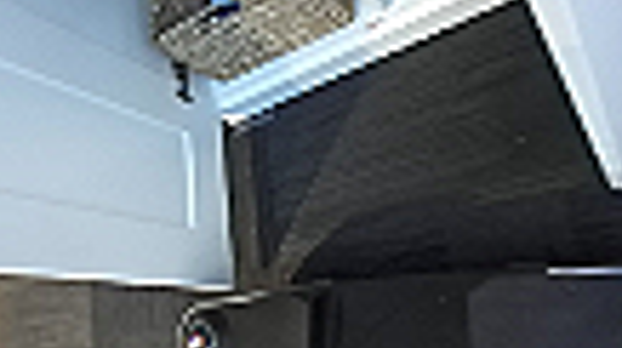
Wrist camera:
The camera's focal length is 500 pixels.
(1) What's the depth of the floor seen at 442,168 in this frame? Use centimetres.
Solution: Estimated at 88.0 cm.
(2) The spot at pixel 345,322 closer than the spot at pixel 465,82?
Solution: yes
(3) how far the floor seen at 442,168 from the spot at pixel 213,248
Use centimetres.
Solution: It comes to 43.4 cm.
